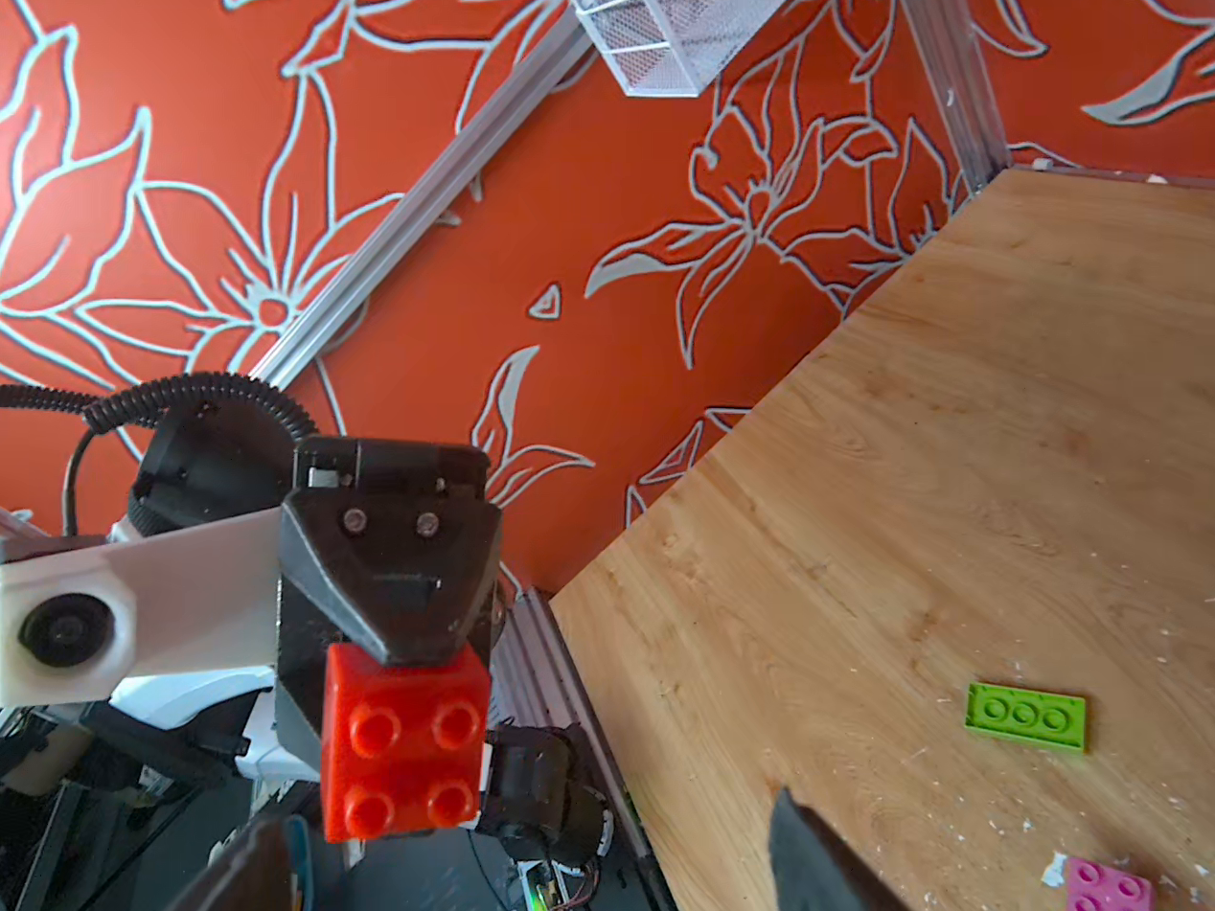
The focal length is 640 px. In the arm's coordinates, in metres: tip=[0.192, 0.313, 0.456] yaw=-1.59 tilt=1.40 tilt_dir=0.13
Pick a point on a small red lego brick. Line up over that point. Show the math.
Small red lego brick: pixel (406, 717)
Going straight down, the gripper lands: below the picture
Gap right in the picture ~ -0.028 m
Gap up in the picture ~ 0.026 m
Picture right, in the arm's axes = (cos(yaw), sin(yaw)) = (cos(-1.59), sin(-1.59)) = (-0.019, -1.000)
Picture up, in the arm's axes = (-sin(yaw), cos(yaw)) = (1.000, -0.019)
Move = gap right * picture right + gap up * picture up = -0.028 * (-0.019, -1.000) + 0.026 * (1.000, -0.019) = (0.027, 0.028) m
Target = tip + move = (0.192, 0.313) + (0.027, 0.028) = (0.219, 0.341) m
Distance to move = sqrt(0.027**2 + 0.028**2) = 0.039 m
Lined up before the move (within 0.02 m)? 0.039 >= 0.02, so no
